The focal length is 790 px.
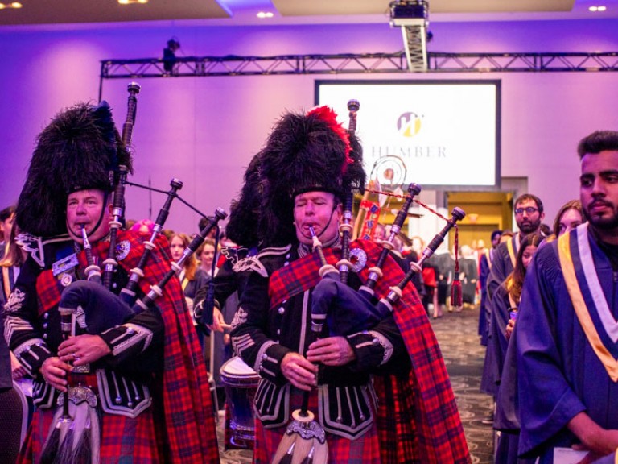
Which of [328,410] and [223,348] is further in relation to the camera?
[223,348]

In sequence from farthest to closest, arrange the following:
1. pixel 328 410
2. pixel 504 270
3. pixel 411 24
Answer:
pixel 411 24 → pixel 504 270 → pixel 328 410

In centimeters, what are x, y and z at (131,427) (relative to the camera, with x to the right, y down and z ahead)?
(-62, 69, 278)

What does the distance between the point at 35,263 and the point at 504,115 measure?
1208 cm

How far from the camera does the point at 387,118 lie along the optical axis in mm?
11898

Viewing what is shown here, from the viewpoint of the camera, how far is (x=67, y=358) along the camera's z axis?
263 centimetres

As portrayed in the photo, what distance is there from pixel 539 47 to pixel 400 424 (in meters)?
12.3

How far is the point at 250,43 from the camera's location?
1445cm

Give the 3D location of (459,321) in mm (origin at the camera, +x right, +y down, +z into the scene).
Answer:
(2776, 1636, 14539)

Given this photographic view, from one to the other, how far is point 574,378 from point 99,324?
156 centimetres

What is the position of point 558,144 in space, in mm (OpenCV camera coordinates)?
(4395, -1541, 13945)

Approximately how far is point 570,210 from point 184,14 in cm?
1017

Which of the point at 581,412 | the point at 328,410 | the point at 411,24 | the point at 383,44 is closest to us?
the point at 581,412

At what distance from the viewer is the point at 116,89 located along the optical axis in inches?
558

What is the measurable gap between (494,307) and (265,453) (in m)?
2.40

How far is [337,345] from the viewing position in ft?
8.23

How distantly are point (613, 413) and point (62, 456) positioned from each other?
5.69 feet

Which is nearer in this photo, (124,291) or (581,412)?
(581,412)

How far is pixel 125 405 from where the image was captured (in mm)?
2762

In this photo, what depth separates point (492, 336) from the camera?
15.6 feet

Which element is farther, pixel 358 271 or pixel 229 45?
pixel 229 45

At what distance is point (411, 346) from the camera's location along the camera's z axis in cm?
264

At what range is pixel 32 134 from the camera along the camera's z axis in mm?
14242
